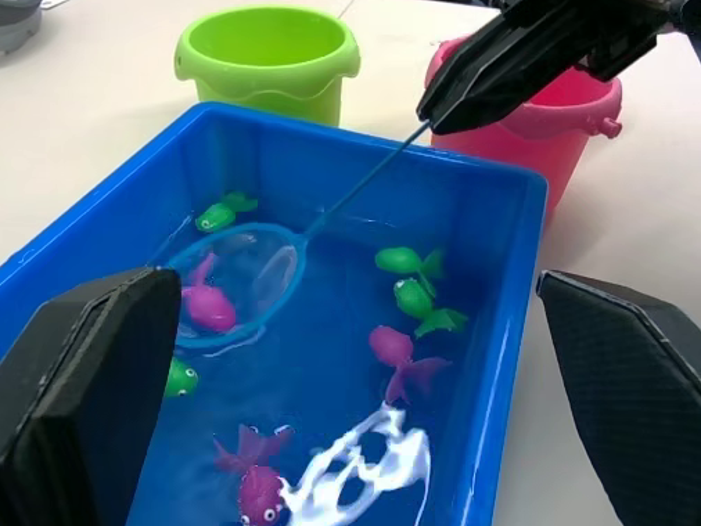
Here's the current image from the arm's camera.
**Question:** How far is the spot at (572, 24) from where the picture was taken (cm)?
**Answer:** 20

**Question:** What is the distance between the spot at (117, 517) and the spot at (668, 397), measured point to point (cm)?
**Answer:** 7

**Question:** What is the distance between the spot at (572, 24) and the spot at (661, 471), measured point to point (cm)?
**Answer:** 18

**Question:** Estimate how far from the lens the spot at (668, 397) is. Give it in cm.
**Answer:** 6

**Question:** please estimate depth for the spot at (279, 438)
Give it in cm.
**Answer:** 21

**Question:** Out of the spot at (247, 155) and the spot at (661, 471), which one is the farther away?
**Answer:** spot at (247, 155)

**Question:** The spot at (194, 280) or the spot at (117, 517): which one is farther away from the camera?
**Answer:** spot at (194, 280)

